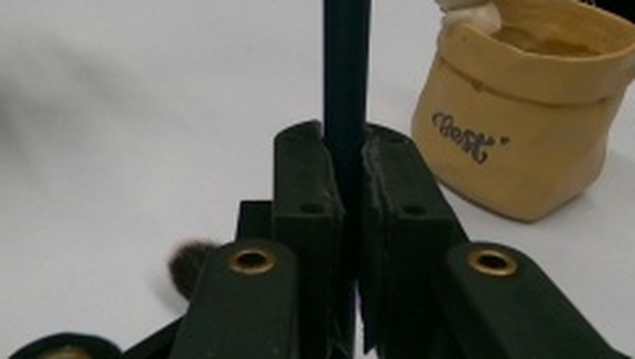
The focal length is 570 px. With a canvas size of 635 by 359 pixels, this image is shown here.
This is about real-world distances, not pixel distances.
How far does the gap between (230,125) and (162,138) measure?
0.124 ft

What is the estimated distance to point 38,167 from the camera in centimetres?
27.4

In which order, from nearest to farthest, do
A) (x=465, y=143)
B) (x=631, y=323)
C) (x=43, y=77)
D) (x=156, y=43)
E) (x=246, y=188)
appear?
(x=631, y=323) → (x=465, y=143) → (x=246, y=188) → (x=43, y=77) → (x=156, y=43)

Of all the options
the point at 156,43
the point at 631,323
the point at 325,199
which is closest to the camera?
the point at 325,199

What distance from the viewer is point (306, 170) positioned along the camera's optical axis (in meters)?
0.08

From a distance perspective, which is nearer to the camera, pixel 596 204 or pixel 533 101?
pixel 533 101

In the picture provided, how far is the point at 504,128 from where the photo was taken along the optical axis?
0.749 ft

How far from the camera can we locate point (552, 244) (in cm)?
24.1

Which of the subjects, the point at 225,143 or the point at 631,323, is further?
the point at 225,143

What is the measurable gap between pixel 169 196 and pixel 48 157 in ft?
0.24

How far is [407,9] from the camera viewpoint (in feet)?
1.56

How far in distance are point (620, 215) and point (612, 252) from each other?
0.090 ft

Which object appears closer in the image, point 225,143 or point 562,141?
point 562,141

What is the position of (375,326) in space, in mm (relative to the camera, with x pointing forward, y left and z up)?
(81, -8, -20)

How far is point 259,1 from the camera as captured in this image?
0.48 meters

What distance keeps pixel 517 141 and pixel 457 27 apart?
0.05 meters

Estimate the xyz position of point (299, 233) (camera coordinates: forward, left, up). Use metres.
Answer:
(0.074, 0.002, -0.007)

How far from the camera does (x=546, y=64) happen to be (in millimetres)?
208

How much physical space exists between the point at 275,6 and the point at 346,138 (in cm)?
41.3

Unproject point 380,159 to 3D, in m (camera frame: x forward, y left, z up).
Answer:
(0.086, -0.009, 0.003)

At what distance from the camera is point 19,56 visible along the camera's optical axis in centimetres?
37.5

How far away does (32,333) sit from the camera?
0.637 feet

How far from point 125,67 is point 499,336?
35.4 cm
